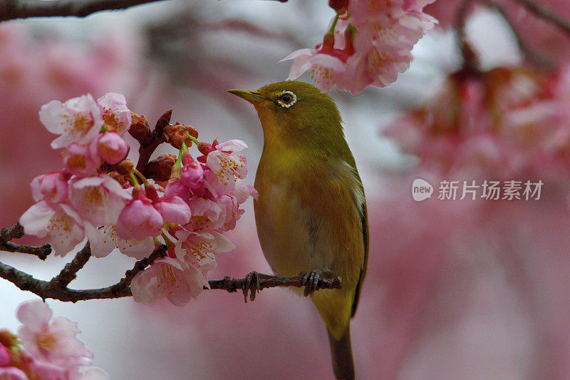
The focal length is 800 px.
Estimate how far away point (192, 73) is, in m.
0.42
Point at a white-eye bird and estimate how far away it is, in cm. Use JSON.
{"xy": [311, 204], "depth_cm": 28.3}
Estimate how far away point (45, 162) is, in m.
0.40
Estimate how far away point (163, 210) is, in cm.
19.2
